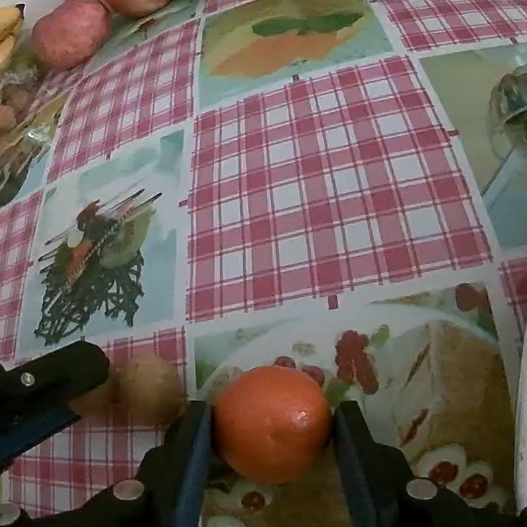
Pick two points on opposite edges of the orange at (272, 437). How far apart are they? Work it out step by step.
True size ≈ 3.6 cm
Edge pixels: (271, 365), (274, 485)
Size in pixels = √((274 − 271)² + (485 − 365)²) = 120 px
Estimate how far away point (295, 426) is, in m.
0.110
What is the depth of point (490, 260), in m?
0.130
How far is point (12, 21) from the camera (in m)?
0.272
